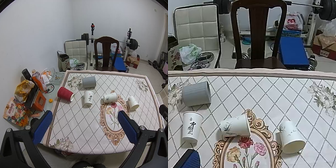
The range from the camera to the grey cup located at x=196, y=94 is 599mm.
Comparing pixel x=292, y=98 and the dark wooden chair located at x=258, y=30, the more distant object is the dark wooden chair located at x=258, y=30.
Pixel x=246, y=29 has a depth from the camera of 2507mm.
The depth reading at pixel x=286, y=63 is 1666mm.
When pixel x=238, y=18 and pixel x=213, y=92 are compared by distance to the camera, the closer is pixel x=213, y=92.
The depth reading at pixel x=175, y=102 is 662mm.
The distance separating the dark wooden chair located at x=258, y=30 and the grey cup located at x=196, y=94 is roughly 865mm.
